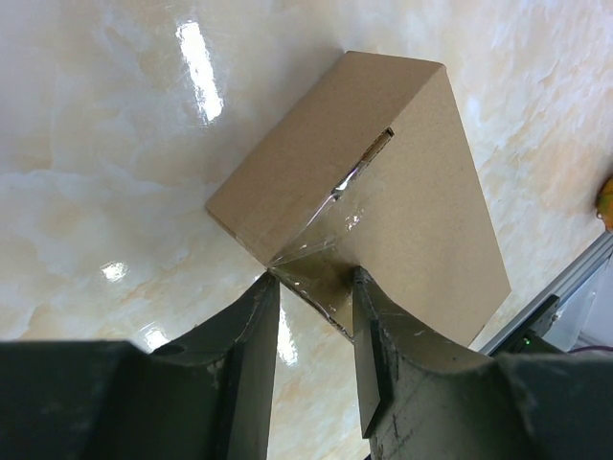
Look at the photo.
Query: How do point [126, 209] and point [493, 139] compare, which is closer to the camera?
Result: I'd say point [126, 209].
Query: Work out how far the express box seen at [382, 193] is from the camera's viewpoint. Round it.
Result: I'd estimate 14 centimetres.
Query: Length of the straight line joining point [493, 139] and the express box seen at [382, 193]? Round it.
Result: My estimate is 18 centimetres.
